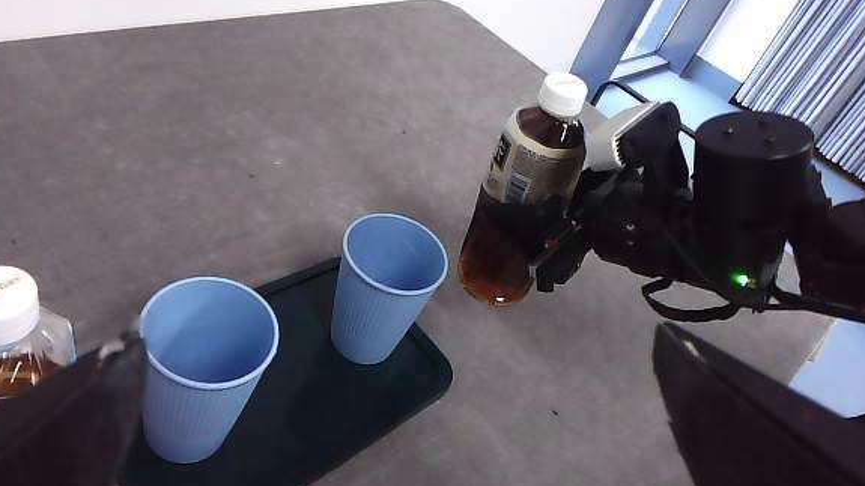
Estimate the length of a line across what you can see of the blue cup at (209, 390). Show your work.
Physical size: about 12.1 cm
Endpoints: (209, 277), (209, 455)
Apparent size = 455 - 277 = 178 px
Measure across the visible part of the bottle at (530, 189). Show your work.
Physical size: about 6.6 cm
Endpoints: (488, 173), (566, 203)
Apparent size = sqrt((566 - 488)^2 + (203 - 173)^2) = 84 px
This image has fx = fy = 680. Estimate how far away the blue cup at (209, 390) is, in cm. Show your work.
Distance from the camera = focal length * physical size / apparent size = 680 * 12.1 / 178 = 46.2 cm
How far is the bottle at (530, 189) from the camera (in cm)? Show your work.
Distance from the camera = focal length * physical size / apparent size = 680 * 6.6 / 84 = 53.4 cm
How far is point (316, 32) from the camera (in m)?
0.999
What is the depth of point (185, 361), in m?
0.469
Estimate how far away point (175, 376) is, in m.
0.391
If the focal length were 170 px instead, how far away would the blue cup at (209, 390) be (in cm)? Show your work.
Distance from the camera = focal length * physical size / apparent size = 170 * 12.1 / 178 = 11.6 cm
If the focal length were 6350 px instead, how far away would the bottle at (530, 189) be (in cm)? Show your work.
Distance from the camera = focal length * physical size / apparent size = 6350 * 6.6 / 84 = 498.9 cm
